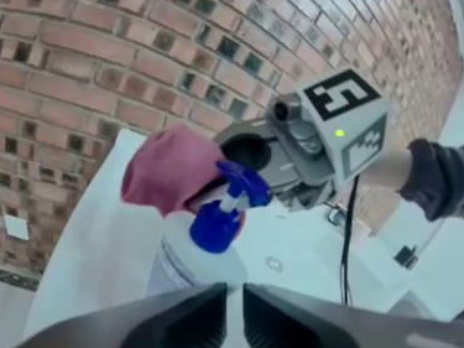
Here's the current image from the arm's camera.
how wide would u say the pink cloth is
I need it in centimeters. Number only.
5.8
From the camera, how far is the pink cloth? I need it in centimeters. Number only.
13.8
